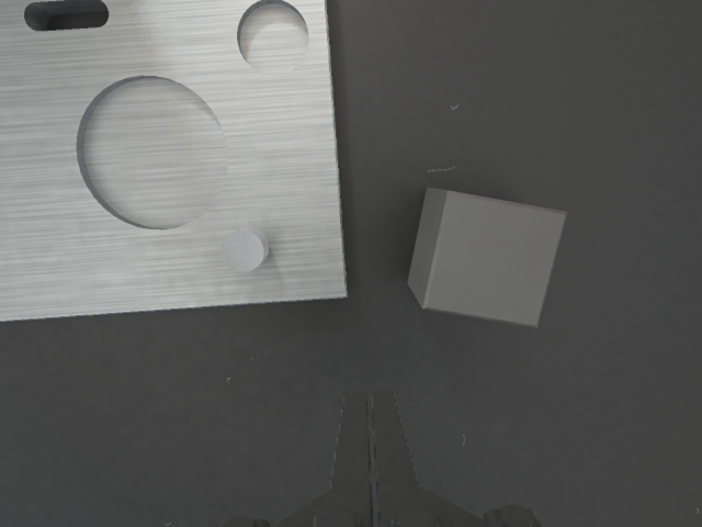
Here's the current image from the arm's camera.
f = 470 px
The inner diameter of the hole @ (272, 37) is 1.9 centimetres.
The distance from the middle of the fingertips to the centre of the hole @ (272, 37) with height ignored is 9.6 centimetres.
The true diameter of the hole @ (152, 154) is 4.1 centimetres.
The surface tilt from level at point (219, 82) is 0°.
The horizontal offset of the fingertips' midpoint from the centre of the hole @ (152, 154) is 8.6 centimetres.
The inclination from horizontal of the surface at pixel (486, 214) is 0°.
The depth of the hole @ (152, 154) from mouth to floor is 0.4 centimetres.
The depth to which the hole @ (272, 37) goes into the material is 0.4 centimetres.
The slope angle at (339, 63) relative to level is 0°.
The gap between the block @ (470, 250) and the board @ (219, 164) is 1.9 centimetres.
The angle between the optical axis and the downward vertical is 11°.
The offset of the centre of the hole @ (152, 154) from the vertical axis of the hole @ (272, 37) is 4.5 centimetres.
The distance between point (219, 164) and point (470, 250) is 7.3 centimetres.
